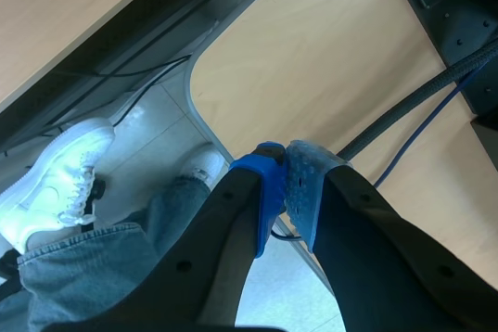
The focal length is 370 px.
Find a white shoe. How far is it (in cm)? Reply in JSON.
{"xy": [46, 200], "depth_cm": 65.8}
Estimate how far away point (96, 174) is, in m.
1.19
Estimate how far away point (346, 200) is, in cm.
9.2
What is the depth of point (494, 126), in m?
0.35
